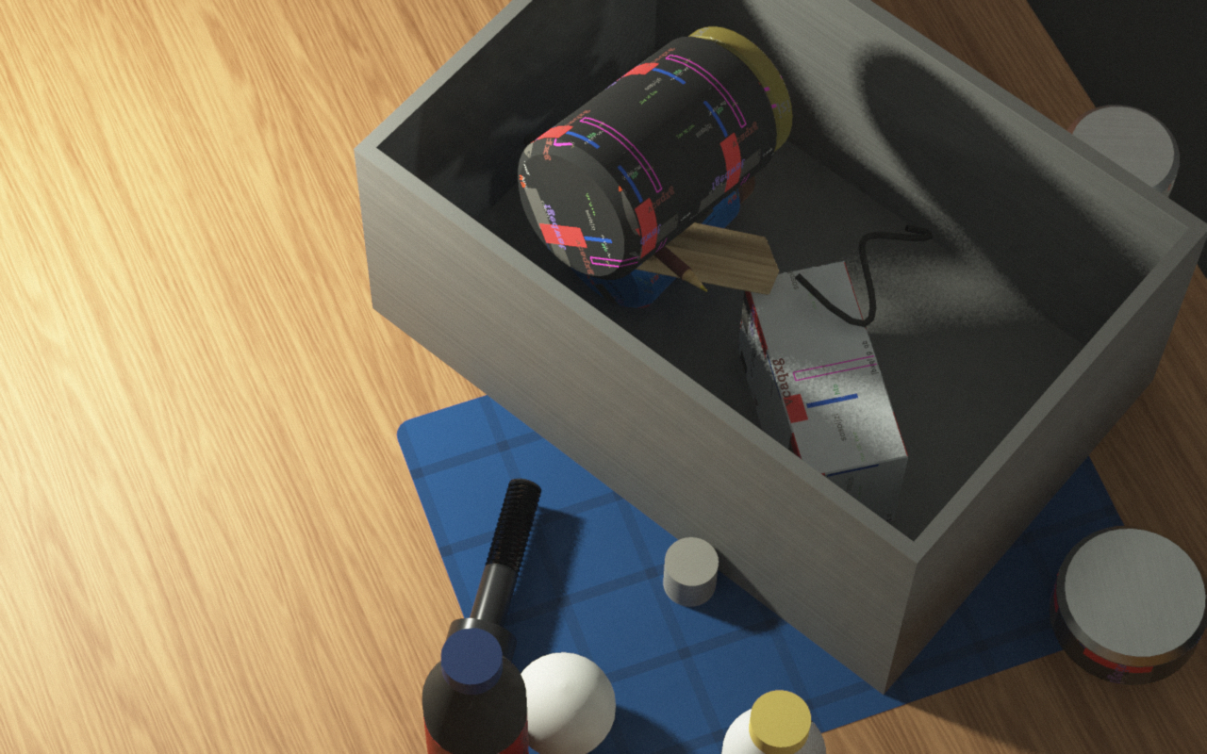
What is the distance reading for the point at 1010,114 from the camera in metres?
1.544

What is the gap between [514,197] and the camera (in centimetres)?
170.6

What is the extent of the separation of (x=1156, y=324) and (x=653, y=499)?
294 millimetres

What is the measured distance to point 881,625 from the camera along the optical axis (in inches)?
58.70

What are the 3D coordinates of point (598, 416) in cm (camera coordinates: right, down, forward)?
(-0.3, 2.2, 155.3)

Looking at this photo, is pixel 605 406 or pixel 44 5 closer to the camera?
pixel 605 406

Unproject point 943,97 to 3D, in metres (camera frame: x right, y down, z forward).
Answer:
(0.190, -0.156, 1.577)

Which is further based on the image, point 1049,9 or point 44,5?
point 1049,9

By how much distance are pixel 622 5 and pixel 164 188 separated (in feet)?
0.980

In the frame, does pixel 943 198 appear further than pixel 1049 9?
No

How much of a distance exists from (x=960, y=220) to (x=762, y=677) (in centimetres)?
30.1

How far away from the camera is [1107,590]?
1550 mm

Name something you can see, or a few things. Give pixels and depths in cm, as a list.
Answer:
- bottle [474,698]: 139.1 cm
- ball [568,704]: 149.2 cm

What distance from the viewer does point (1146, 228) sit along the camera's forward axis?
1.532 metres

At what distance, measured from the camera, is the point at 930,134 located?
1.614 m

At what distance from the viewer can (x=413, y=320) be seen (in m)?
1.640

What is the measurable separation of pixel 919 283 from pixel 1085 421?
0.168m

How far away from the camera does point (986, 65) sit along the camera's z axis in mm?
1762
